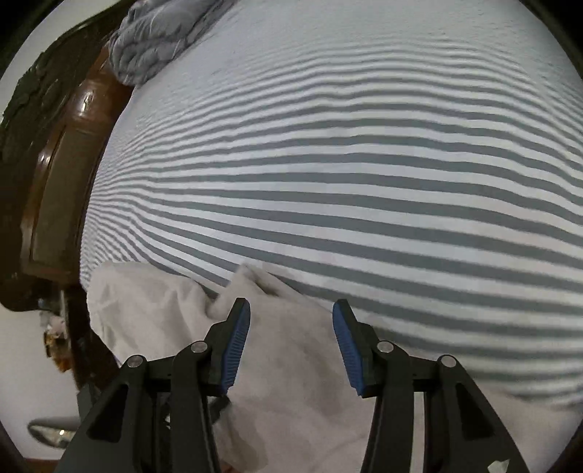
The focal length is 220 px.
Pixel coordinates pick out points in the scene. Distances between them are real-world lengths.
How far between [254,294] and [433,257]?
12.9cm

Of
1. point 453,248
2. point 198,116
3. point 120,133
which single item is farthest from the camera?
point 120,133

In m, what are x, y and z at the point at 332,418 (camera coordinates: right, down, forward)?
(0.031, 0.123, 0.125)

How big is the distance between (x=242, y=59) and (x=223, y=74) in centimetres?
4.0

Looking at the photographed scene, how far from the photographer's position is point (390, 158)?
0.141 meters

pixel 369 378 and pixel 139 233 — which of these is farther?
pixel 139 233

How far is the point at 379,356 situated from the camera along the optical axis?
70 mm

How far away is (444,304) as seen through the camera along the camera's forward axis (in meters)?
0.113

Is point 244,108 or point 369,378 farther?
point 244,108

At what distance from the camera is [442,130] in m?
0.123

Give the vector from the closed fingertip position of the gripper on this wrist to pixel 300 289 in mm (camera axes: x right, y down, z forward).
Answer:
(7, -7, 29)

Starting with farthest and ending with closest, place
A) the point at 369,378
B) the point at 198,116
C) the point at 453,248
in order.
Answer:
the point at 198,116 > the point at 453,248 > the point at 369,378

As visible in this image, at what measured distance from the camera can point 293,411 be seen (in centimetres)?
13.6

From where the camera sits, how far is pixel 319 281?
6.04 inches

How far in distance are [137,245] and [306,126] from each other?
0.292m

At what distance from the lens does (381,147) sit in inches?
5.70

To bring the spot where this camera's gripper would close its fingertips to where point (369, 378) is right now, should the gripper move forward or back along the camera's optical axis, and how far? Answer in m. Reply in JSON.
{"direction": "back", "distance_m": 0.066}

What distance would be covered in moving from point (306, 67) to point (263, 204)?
6.69 inches

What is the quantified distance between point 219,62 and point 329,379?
0.481 m

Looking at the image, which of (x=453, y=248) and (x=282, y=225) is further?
(x=282, y=225)

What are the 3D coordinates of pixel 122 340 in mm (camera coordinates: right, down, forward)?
(-206, 114, 202)

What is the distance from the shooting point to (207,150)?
23.8cm

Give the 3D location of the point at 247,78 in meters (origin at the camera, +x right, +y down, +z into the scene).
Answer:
(-0.056, -0.226, 0.233)

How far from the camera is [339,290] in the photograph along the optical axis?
0.480 ft

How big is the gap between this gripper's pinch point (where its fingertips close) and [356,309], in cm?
4.4

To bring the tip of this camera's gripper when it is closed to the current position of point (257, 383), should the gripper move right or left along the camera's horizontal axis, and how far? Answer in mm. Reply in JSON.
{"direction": "left", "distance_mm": 26}

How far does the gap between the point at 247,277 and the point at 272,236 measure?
0.038 m
